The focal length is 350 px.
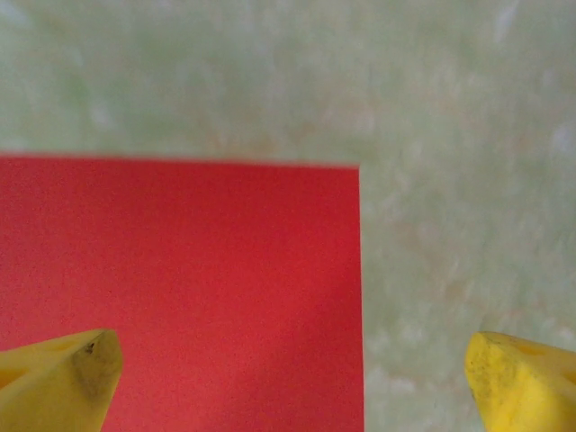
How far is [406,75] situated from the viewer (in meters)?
0.22

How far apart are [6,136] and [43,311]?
7.5cm

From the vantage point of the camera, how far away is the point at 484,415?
8.6 cm

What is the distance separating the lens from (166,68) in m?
0.17

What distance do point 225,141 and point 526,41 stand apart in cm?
23.9

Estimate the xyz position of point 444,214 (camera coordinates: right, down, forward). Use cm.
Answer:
(10.0, -0.1, 22.7)

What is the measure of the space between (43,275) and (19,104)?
0.07m

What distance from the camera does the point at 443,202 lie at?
0.745 feet

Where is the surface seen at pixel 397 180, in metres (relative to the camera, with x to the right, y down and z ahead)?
(0.066, -0.021, 0.214)

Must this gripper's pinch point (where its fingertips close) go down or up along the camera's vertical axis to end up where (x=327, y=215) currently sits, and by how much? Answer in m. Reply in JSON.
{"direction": "up", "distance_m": 0.030}

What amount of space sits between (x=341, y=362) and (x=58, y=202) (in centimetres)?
16.4

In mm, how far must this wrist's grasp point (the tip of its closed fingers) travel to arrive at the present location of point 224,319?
91

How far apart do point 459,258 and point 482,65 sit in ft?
0.44

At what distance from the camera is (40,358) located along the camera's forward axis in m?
0.07

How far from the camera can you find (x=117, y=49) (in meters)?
0.16

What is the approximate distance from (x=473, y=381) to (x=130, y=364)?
0.14 meters

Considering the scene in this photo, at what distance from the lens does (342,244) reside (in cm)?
20.1

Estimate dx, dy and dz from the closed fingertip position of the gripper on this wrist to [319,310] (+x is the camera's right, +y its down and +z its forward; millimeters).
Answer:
(16, 22, 100)

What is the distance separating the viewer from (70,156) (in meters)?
0.15

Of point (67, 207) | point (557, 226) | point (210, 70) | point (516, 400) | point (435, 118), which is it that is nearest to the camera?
point (516, 400)

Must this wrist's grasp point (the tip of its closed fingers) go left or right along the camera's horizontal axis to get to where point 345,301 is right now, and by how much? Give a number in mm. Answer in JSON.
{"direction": "right", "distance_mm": 31}

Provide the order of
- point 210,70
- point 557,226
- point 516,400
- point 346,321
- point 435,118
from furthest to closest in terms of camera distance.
point 557,226 > point 435,118 > point 346,321 > point 210,70 > point 516,400

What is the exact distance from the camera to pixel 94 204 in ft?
0.51

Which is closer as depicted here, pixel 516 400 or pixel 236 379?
pixel 516 400

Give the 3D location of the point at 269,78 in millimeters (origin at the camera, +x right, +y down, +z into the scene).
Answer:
(-10, -72, 187)

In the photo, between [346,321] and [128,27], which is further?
[346,321]

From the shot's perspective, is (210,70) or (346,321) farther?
(346,321)
